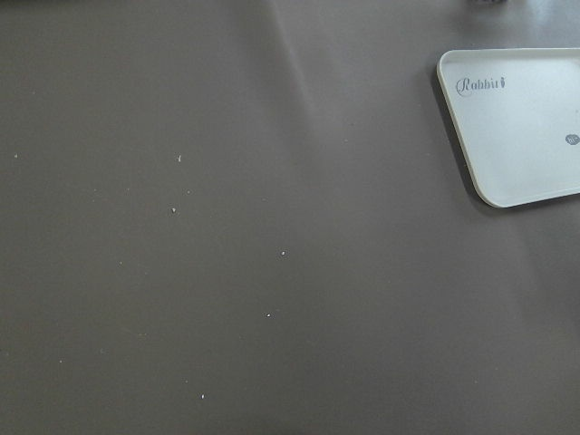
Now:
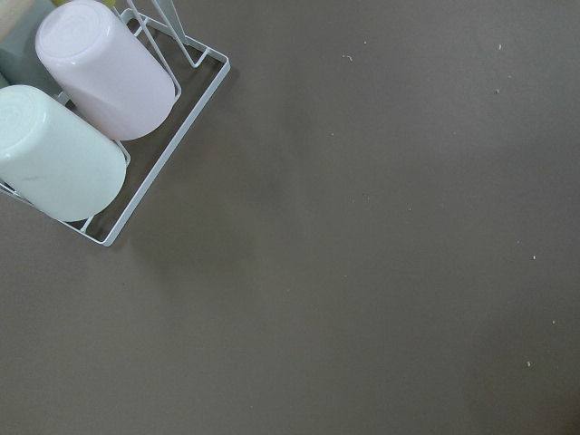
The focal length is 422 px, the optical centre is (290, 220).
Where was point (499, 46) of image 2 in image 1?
[179, 157]
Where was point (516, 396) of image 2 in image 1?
out of view
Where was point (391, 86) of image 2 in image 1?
[47, 210]
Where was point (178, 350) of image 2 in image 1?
out of view
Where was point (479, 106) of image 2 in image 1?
[152, 228]
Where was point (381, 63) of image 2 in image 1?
[36, 182]
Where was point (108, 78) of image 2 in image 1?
out of view
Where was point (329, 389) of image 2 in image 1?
out of view
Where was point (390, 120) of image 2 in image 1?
[41, 253]
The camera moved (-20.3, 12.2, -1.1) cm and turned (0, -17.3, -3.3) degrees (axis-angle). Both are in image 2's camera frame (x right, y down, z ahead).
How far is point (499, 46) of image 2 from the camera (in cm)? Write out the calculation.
Match in image 1: (179, 157)
Lens distortion: small
With the camera's turn undone = (179, 157) rotated by (0, 17.3, 3.3) degrees = (312, 156)
Shift in x = 312 - 499 = -187 px
Pixels from centre = 312 - 290 = 22 px
Depth = (focal length * move right - pixels from centre * move ahead) / shift = (422 * (-20.3) - 22 * (-1.1)) / (-187) = (-8566.6 - (-24.2)) / (-187) = -8542.4 / (-187) = 45.7 cm
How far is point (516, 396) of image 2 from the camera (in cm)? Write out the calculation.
Match in image 1: out of view, so can't triangulate
Estimated depth: about 36.9 cm
